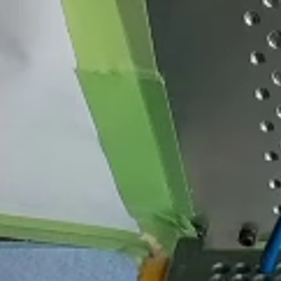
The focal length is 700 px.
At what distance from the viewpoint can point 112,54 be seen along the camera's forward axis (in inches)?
13.63

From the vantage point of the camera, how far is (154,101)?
35.9cm

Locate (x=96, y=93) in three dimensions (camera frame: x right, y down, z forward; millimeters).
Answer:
(-22, -23, 369)

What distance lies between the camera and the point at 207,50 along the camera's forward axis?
32.3cm

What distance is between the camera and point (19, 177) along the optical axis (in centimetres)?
44.7

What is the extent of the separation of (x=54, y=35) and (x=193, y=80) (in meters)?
0.069

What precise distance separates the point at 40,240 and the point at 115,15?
0.705 ft

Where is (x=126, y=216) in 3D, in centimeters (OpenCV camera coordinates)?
(-0.9, 4.8, 44.3)

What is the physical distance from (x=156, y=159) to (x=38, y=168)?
0.080 meters

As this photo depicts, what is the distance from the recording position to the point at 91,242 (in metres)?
0.477

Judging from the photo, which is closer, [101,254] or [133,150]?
[133,150]

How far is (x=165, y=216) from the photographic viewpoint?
1.396 feet

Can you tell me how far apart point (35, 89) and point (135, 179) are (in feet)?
0.245

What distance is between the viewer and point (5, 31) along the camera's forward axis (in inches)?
14.19

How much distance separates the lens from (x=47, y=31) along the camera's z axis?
0.351m

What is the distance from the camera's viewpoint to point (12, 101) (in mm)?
396

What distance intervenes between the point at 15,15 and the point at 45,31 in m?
0.015

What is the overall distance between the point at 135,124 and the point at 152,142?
14mm

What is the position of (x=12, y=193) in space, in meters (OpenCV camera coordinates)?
(-0.079, 0.034, 0.462)
